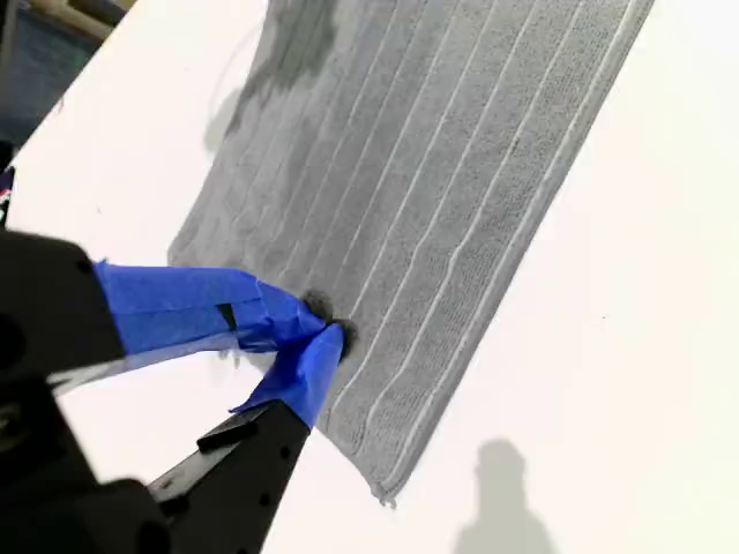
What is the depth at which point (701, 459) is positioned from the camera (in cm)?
18.4

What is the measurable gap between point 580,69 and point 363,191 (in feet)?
0.43

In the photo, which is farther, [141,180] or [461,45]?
[141,180]

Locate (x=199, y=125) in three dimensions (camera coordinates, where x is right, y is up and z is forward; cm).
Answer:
(-15.3, 13.2, 45.9)

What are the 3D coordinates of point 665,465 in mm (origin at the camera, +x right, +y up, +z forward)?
(107, -69, 191)

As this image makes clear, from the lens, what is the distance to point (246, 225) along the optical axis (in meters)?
0.38

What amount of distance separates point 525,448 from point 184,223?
1.105 feet

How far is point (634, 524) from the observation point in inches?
7.63

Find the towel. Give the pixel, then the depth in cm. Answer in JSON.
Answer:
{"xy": [463, 173], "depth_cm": 26.8}

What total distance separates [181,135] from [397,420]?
0.35 metres

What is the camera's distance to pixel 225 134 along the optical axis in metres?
0.42

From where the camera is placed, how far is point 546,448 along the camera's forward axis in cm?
21.9

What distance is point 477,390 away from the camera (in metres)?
0.24

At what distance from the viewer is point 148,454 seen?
39.5cm

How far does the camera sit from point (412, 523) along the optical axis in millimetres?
252

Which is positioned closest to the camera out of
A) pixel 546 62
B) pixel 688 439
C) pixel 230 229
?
pixel 688 439

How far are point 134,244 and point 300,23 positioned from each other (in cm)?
26.1

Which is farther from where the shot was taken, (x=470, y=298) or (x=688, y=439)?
(x=470, y=298)
